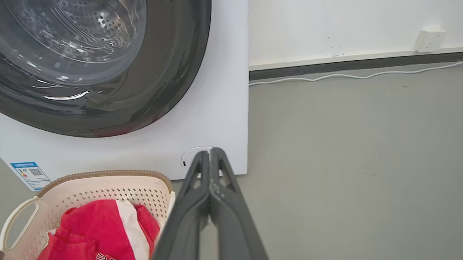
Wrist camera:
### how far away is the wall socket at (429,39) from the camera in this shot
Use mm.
780 mm.

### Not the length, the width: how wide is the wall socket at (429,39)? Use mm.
88 mm.

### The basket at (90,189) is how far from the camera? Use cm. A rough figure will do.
50 cm.

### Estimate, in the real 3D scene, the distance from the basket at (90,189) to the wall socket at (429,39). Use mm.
1131 mm.

